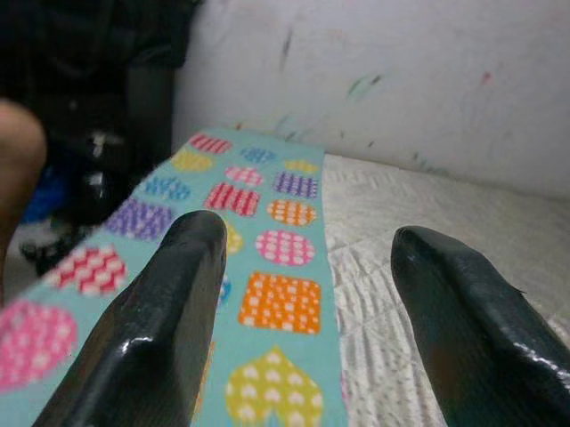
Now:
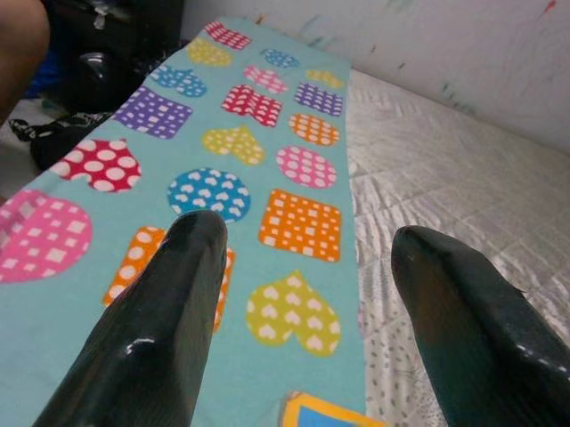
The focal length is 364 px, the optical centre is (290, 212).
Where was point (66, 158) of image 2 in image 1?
[58, 269]
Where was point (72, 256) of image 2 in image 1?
[56, 360]
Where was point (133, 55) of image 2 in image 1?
[127, 172]
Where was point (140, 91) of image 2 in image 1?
[128, 202]
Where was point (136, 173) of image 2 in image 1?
[122, 275]
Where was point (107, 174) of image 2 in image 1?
[94, 279]
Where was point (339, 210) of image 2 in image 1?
[318, 283]
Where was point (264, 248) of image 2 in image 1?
[244, 329]
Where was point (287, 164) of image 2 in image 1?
[266, 247]
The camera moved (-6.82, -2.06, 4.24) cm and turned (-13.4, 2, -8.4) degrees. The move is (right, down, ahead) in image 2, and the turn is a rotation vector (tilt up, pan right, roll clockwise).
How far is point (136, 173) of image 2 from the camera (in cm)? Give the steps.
Same point in image 1: (122, 275)
Lens distortion: small
Without the rotation = (122, 275) rotated by (13.4, -2, 8.4) degrees = (106, 163)
Shift in x = 106 - 136 = -30 px
Pixels from centre = 106 - 290 = -184 px
Depth = (focal length × move right - pixels from centre × move ahead) / shift = (364 × (-6.82) - (-184) × 4.24) / (-30) = (-2482.48 - (-780.16)) / (-30) = -1702.32 / (-30) = 56.7 cm
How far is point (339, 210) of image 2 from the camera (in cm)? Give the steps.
Same point in image 1: (318, 283)
Lens distortion: small
Without the rotation = (318, 283) rotated by (13.4, -2, 8.4) degrees = (301, 200)
Shift in x = 301 - 339 = -38 px
Pixels from centre = 301 - 290 = 11 px
Depth = (focal length × move right - pixels from centre × move ahead) / shift = (364 × (-6.82) - 11 × 4.24) / (-38) = (-2482.48 - 46.64) / (-38) = -2529.12 / (-38) = 66.6 cm
